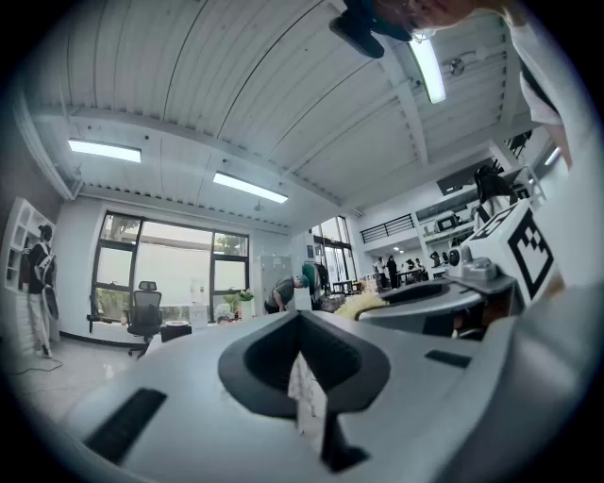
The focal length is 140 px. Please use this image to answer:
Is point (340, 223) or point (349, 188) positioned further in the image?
point (340, 223)

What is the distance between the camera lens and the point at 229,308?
9.474 ft

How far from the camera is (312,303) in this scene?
4.01 meters

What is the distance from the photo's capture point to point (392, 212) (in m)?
6.64

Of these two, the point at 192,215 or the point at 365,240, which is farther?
the point at 365,240

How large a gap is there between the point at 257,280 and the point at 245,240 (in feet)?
4.28

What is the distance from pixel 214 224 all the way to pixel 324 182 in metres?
2.62

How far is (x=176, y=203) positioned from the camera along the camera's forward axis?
239.8 centimetres

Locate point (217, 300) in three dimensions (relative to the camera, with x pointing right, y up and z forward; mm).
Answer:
(-1887, -1382, 2881)

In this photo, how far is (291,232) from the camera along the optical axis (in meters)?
4.48

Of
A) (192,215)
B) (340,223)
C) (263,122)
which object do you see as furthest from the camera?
(340,223)

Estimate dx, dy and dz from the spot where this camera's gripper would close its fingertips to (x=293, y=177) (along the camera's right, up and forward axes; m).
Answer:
(-0.098, 1.106, 2.143)

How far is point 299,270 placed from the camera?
407.0 cm

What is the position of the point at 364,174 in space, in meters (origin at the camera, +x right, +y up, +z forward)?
(1.242, 1.272, 2.420)

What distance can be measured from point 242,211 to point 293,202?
1267 millimetres

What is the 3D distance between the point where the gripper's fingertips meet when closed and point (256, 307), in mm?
3350

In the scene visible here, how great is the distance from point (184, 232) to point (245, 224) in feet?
4.92

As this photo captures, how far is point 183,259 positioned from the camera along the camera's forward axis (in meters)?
2.63

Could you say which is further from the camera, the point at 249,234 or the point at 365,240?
the point at 365,240

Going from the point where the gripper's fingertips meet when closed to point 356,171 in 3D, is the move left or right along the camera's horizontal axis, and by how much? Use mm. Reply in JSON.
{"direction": "right", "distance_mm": 1030}

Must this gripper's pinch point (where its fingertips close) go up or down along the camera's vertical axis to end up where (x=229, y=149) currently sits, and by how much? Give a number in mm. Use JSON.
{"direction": "up", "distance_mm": 1212}

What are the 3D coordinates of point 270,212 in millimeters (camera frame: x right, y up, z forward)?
(-735, 714, 3526)

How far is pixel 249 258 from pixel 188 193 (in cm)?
212.7

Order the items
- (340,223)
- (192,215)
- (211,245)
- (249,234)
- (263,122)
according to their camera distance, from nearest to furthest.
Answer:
(263,122)
(192,215)
(211,245)
(249,234)
(340,223)

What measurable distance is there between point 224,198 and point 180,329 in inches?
103.11

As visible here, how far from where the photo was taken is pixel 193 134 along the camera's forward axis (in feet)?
3.94

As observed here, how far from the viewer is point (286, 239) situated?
4483 millimetres
